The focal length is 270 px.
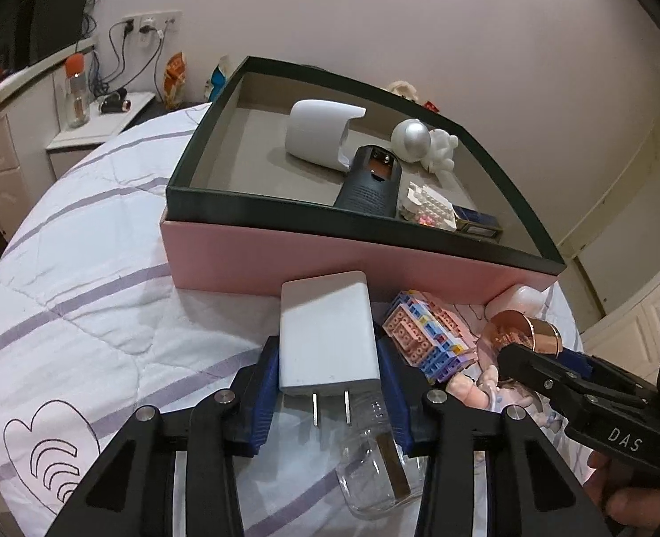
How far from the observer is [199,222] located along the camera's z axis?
0.294 feet

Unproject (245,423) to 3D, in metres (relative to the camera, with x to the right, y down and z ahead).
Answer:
(-0.024, 0.044, 0.067)

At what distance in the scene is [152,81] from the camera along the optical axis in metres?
0.695

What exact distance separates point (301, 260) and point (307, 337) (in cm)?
3.2

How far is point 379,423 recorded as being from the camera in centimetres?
11.1

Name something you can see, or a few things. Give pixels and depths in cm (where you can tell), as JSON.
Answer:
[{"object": "pink-blue brick model", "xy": [427, 337], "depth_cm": 11.2}, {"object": "white plug charger", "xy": [327, 333], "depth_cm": 10.4}, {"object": "pink box", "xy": [290, 257], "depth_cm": 11.2}, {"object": "clear glass jar", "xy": [378, 462]}]

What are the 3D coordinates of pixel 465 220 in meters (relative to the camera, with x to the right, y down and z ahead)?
(0.117, -0.042, 0.214)

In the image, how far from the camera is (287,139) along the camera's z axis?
0.623 feet

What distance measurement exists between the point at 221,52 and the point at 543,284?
1.106 m

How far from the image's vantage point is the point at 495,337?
0.141 metres

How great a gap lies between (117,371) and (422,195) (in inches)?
8.17

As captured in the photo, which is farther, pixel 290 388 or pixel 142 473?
pixel 290 388

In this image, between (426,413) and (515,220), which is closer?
(426,413)

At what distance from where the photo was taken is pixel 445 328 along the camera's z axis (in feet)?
0.391

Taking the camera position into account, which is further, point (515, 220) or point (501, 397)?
point (515, 220)

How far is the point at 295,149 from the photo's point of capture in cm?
19.4

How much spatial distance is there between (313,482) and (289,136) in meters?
0.212

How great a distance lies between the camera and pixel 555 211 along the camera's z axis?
1.774 metres
